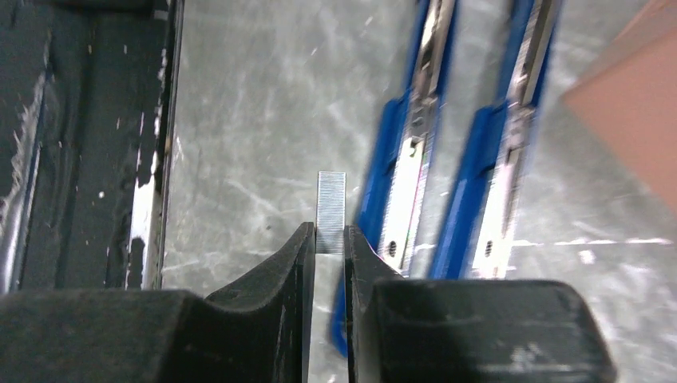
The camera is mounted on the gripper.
From this vantage point, how far off is the black rail located at (88,144)? (in m) Just the number. 0.189
So which is further, point (88,150) or point (357,19)? point (357,19)
Depth of point (633,175) from the viewer? (in m) Just the number. 0.236
Of point (280,45) and point (174,264), which lies nearer to the camera? point (174,264)
distance camera point (587,116)
(in m) Just the number. 0.232
How far does point (321,145) lie from the point of view of this shot? (in m) Just the number. 0.209
